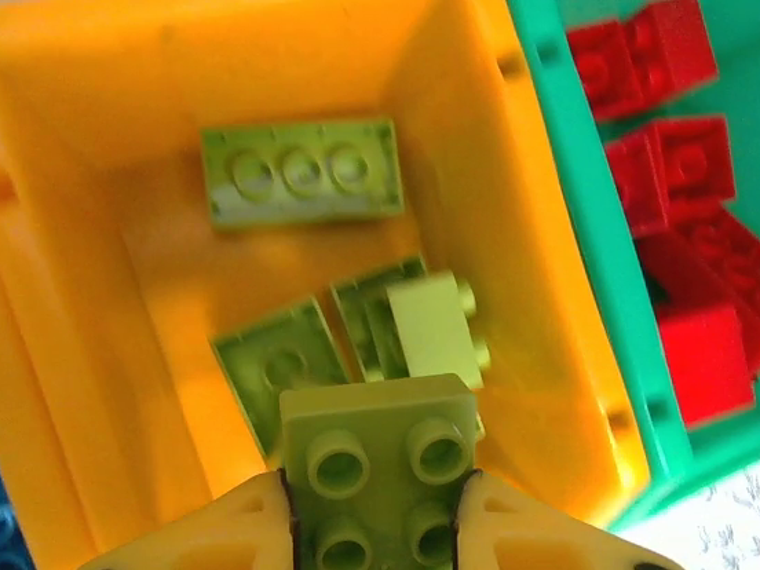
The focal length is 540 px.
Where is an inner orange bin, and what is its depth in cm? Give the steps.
Location: (76, 98)
Endpoints: (25, 343), (556, 181)
Span in pixels = sqrt((556 - 25)^2 + (343 - 181)^2) = 555 px
Actual span: about 11.8 cm
Distance from the camera = focal length * actual span / span in pixels = 540 * 11.8 / 555 = 11.5 cm
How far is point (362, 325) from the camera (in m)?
0.158
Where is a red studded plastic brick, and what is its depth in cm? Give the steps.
Location: (700, 338)
Endpoints: (694, 308), (721, 415)
Span in pixels = sqrt((721 - 694)^2 + (415 - 308)^2) = 110 px
Actual span: about 3.3 cm
Distance from the camera = focal length * actual span / span in pixels = 540 * 3.3 / 110 = 16.2 cm
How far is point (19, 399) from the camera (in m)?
0.102
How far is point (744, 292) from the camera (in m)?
0.180
